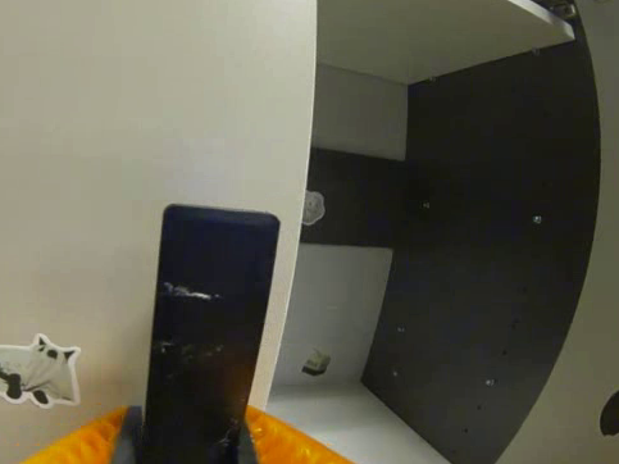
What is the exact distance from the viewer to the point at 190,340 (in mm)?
105

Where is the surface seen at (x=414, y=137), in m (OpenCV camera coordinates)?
(0.137, -0.128, 0.493)

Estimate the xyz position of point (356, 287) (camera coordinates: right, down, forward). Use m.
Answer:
(0.064, 0.080, 0.525)

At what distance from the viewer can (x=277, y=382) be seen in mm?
513

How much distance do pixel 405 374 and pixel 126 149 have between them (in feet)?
1.475

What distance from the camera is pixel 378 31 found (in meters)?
0.326

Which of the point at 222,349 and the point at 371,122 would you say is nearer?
the point at 222,349

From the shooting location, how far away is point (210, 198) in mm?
135

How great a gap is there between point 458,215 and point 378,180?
0.423 feet

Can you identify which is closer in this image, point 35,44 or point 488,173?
point 35,44

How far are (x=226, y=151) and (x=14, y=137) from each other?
0.074 metres

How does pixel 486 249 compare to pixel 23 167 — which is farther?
pixel 486 249

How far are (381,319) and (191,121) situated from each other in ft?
1.524

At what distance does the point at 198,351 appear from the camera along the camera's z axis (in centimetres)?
10.6

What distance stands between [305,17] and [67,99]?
0.096 meters

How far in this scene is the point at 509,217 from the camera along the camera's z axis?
34.5 cm

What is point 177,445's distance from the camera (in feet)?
0.362

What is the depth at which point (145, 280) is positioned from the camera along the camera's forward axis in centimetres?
13.1

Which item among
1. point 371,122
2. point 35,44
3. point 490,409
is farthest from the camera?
point 371,122

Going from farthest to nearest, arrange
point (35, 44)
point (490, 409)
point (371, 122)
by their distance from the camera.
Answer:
point (371, 122)
point (490, 409)
point (35, 44)

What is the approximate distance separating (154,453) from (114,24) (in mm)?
166

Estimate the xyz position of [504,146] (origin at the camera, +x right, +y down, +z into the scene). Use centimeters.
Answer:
(18.9, -8.4, 35.0)

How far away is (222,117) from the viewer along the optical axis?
132mm
